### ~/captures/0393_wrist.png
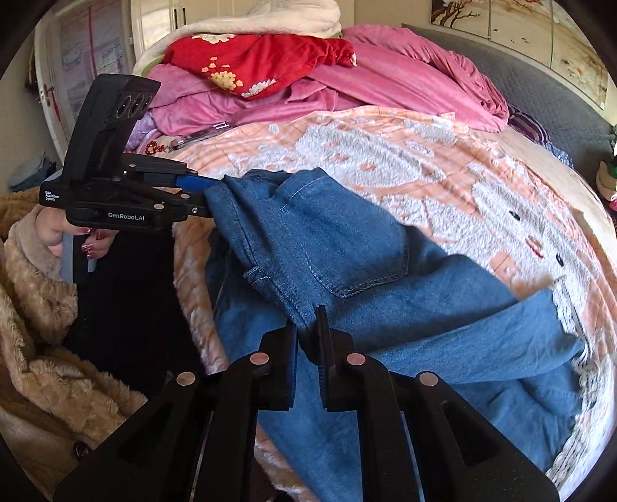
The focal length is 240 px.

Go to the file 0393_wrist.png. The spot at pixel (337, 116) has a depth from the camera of 51.8 centimeters.
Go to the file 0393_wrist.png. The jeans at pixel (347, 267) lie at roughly 15.6 centimeters from the camera.
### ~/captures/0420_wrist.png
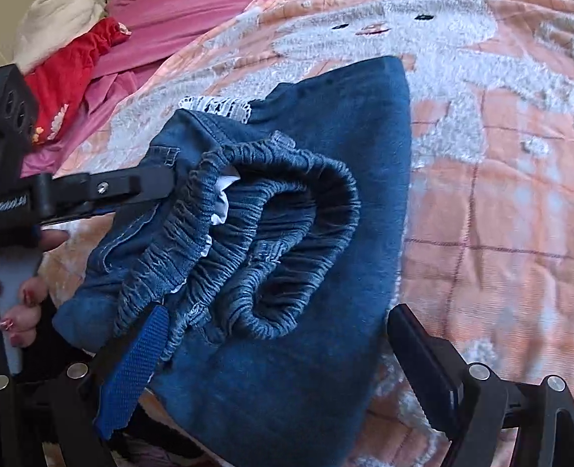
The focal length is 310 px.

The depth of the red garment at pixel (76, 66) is 49.4 centimeters.
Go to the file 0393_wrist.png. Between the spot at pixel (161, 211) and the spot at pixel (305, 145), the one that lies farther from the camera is the spot at pixel (305, 145).
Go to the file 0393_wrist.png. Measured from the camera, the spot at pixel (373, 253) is 16.2 centimeters away.
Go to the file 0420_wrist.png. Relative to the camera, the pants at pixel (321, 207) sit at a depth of 13.4 centimeters.
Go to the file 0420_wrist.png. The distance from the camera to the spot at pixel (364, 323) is 11.8 centimeters.
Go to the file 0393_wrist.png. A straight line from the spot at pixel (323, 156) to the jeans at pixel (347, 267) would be 27.2 centimeters long.
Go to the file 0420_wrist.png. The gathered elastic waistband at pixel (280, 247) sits 12.7 centimeters from the camera.
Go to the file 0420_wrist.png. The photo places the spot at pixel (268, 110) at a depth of 19.1 centimeters.
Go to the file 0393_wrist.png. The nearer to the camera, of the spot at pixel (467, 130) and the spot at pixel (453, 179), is the spot at pixel (453, 179).
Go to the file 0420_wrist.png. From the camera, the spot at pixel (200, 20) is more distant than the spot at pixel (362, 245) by 49.1 centimeters.
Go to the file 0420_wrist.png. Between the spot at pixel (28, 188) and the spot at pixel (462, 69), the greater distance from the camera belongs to the spot at pixel (462, 69).
